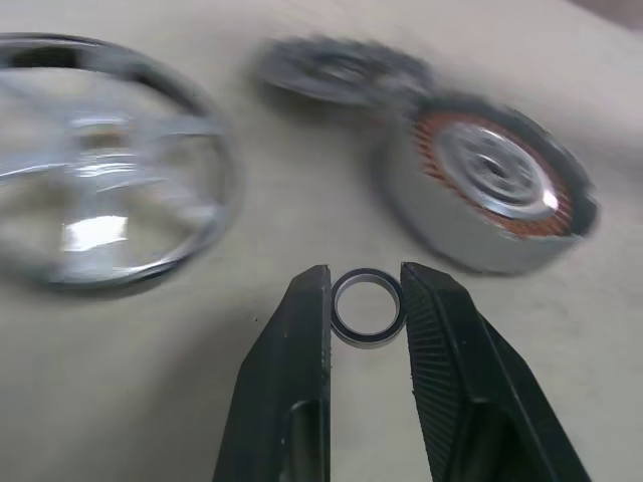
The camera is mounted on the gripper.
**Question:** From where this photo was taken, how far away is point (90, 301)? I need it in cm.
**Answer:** Approximately 12.8 cm

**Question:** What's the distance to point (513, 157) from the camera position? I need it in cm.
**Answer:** Approximately 21.5 cm

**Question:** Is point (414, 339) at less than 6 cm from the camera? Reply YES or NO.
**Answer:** NO

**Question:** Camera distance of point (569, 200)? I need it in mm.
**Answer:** Approximately 208 mm

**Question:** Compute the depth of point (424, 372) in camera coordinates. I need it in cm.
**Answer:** Approximately 7.5 cm

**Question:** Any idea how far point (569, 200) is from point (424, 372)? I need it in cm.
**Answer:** Approximately 18.0 cm

